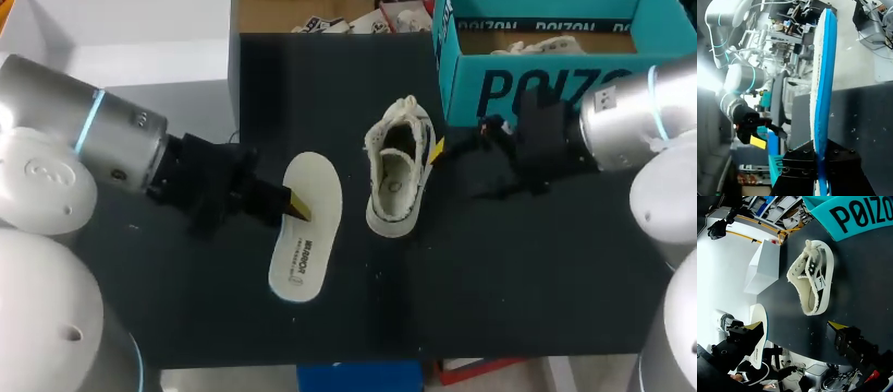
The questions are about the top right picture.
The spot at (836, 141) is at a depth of 30.1 centimetres.
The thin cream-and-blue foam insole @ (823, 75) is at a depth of 6.9 centimetres.
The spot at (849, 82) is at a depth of 124.1 centimetres.
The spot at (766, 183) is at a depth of 314.5 centimetres.
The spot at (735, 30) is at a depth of 366.0 centimetres.
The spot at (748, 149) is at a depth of 158.7 centimetres.
